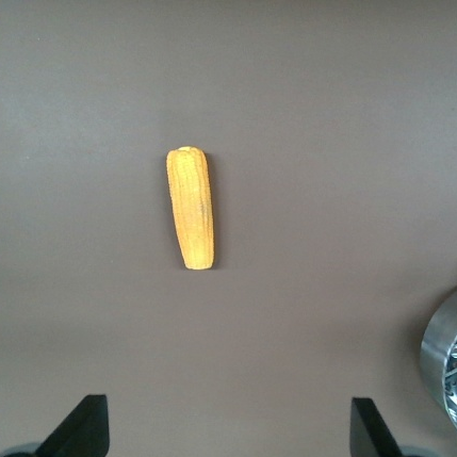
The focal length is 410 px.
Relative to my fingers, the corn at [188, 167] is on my left.
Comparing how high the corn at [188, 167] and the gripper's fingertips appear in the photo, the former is higher.
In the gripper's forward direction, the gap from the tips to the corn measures 353mm.
